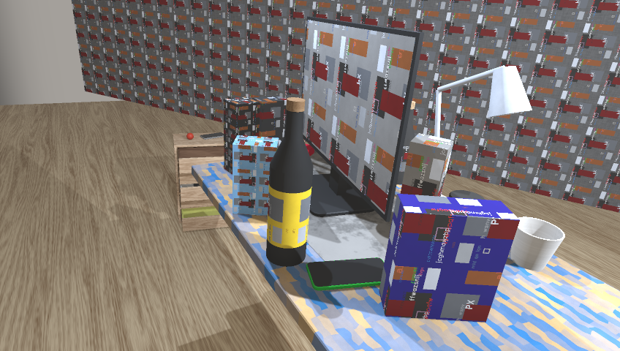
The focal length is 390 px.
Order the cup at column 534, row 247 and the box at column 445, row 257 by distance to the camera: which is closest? the box
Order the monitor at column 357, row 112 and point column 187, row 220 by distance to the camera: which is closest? the monitor at column 357, row 112
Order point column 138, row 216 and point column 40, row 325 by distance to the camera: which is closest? point column 40, row 325
